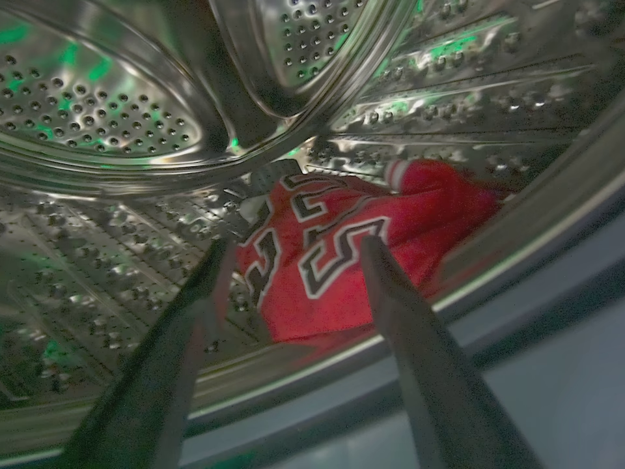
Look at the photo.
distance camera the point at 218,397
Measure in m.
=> Approx. 0.183m.
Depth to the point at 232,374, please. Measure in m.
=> Approx. 0.192m.
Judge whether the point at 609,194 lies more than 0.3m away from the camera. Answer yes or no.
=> No.
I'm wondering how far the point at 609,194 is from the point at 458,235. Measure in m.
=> Approx. 0.074m.
